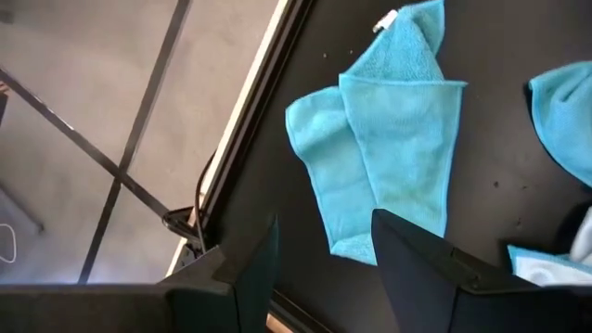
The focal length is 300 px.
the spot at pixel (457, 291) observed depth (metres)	0.06
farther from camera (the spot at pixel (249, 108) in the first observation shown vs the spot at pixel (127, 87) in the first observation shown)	spot at pixel (127, 87) in the first observation shown
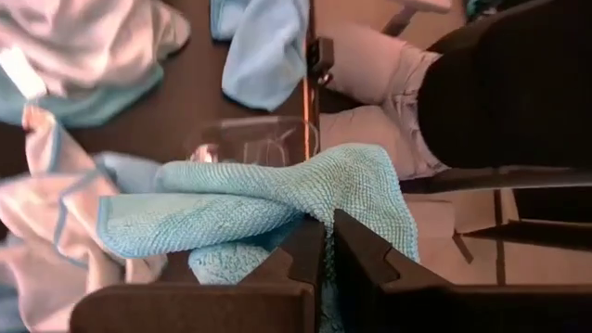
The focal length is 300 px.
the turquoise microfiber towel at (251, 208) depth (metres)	0.11
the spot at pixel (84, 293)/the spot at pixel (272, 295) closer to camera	spot at pixel (272, 295)
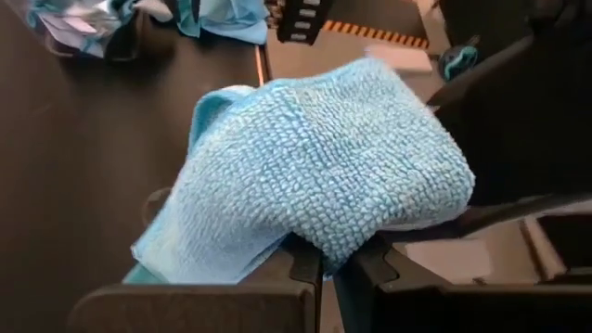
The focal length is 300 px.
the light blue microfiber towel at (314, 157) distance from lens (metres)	0.09
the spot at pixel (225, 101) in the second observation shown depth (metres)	0.46
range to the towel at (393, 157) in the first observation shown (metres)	0.33
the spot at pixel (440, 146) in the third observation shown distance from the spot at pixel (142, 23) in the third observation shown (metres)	0.67
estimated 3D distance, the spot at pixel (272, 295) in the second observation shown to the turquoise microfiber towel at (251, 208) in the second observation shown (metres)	0.07
